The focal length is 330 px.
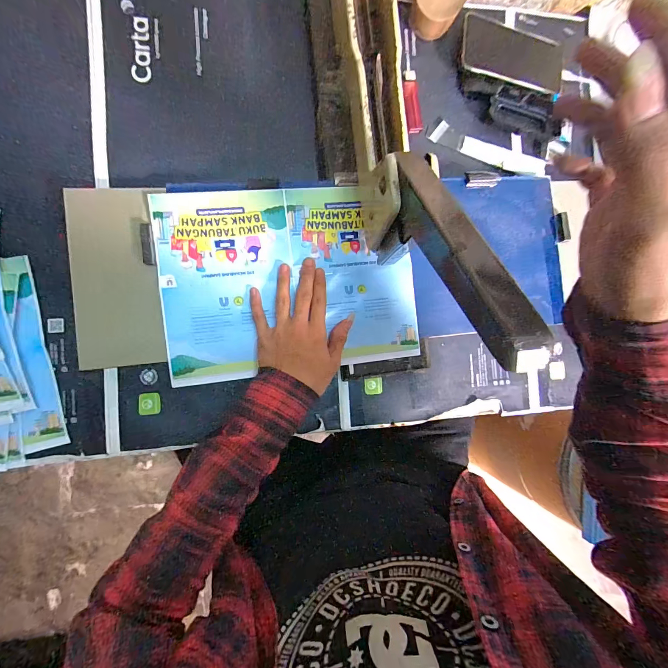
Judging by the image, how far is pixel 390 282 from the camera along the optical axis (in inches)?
16.58

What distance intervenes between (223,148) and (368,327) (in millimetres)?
299

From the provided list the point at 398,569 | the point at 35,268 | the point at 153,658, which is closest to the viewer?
the point at 153,658

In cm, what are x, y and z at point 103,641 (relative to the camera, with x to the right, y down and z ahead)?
(-16.8, 22.4, 24.0)

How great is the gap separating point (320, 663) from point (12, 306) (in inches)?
18.41

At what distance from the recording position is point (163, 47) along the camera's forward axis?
0.42 m

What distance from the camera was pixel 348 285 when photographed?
415mm

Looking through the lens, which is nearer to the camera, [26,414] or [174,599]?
[174,599]

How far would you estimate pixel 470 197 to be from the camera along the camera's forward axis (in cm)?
45.4

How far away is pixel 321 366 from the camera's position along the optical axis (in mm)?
379

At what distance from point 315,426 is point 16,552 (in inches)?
53.63

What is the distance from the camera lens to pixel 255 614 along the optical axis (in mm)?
293

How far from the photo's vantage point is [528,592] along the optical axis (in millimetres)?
257

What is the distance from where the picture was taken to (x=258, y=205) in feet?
1.30

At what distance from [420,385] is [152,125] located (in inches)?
19.07

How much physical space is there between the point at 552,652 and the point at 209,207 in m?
0.50

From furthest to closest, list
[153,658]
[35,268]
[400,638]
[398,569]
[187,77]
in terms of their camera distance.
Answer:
[187,77], [35,268], [398,569], [400,638], [153,658]

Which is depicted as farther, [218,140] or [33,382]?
[218,140]

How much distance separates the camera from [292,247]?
1.328ft

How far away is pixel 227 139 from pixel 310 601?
1.777ft

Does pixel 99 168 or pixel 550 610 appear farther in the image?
pixel 99 168

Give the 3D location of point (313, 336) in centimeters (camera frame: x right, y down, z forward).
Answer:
(-2.3, 0.3, 37.8)

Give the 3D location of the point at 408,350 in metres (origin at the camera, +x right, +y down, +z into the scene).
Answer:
(0.097, 0.021, 0.428)
